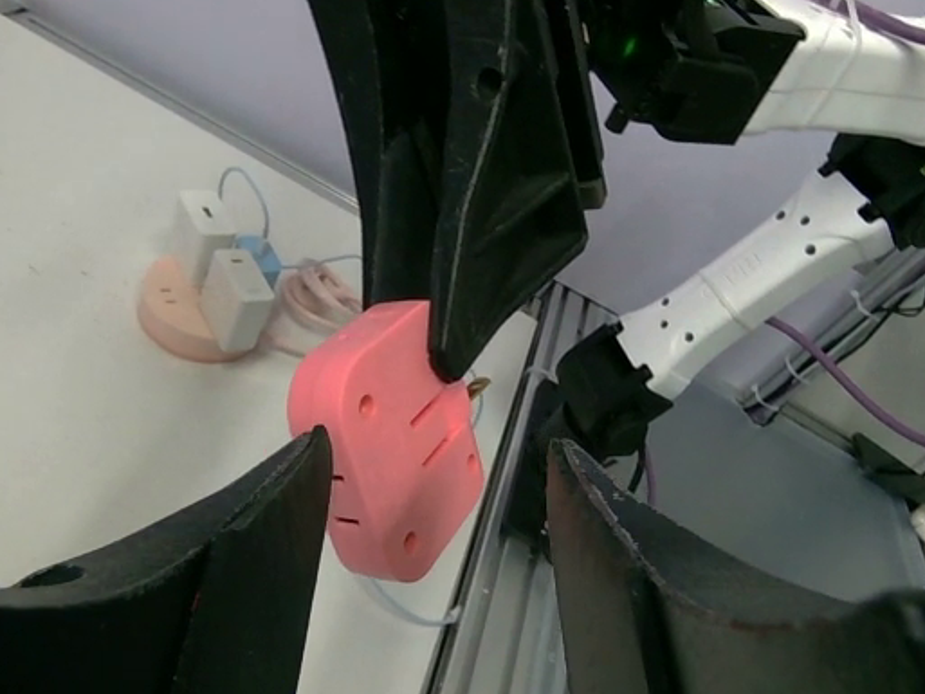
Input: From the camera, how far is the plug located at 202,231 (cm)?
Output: Looks like 53.0 cm.
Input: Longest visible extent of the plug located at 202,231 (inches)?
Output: I make the plug located at 202,231 about 3.1 in.
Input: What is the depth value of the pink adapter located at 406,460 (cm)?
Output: The pink adapter located at 406,460 sits about 17.9 cm away.
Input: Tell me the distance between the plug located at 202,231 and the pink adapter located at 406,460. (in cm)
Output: They're about 41.5 cm apart.
